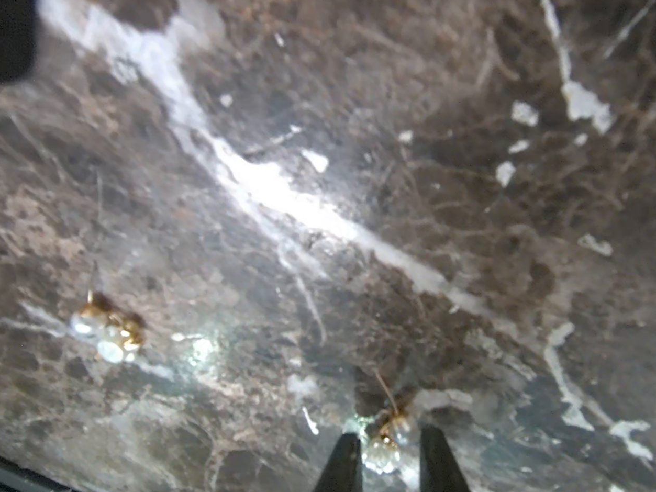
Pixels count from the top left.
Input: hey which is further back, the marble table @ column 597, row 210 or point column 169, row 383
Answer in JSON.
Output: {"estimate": "point column 169, row 383"}
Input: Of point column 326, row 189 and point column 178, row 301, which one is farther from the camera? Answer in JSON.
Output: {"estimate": "point column 178, row 301"}
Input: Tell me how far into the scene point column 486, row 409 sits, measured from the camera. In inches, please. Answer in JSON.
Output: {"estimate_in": 3.4}
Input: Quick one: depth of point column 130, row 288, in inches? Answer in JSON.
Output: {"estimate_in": 4.2}
